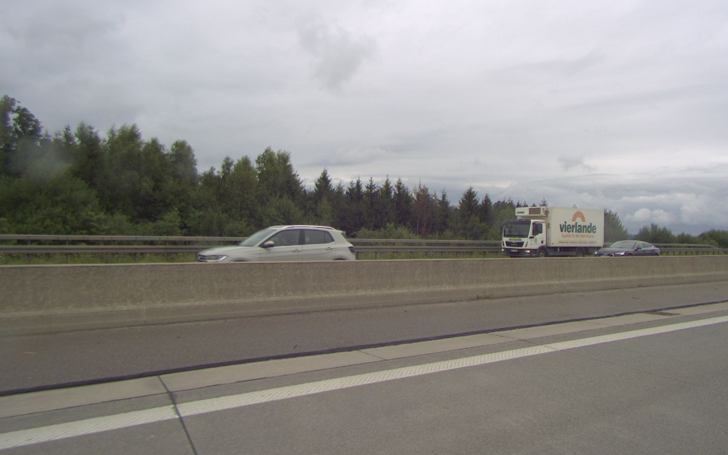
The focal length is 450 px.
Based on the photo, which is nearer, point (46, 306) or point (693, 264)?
point (46, 306)

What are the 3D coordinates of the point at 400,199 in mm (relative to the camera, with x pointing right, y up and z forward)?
(5693, 4132, 69016)

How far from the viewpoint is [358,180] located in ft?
216

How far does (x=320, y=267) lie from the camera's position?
8393mm

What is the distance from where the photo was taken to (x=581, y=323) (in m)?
7.91

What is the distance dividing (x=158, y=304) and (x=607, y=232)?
31.8 meters

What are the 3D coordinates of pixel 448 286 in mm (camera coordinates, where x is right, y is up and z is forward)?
(1883, -1265, 9929)

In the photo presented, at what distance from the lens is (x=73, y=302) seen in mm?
6351

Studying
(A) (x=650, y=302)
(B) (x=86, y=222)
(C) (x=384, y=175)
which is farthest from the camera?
(C) (x=384, y=175)

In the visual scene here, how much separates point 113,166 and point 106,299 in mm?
46622

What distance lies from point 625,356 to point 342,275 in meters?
4.83

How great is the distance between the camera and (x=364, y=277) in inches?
351

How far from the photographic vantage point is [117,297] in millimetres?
6677

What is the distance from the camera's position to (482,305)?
922 centimetres

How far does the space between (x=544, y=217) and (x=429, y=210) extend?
1647 inches

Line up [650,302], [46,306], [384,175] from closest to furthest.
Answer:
1. [46,306]
2. [650,302]
3. [384,175]

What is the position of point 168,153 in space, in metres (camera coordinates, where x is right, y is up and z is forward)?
(-23.34, 8.46, 53.66)

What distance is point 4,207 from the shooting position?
3566 centimetres

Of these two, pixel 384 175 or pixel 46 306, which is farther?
pixel 384 175

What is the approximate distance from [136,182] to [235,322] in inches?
1726

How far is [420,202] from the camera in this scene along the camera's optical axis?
234 feet

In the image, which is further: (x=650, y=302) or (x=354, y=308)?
(x=650, y=302)

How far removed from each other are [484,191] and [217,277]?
76017mm
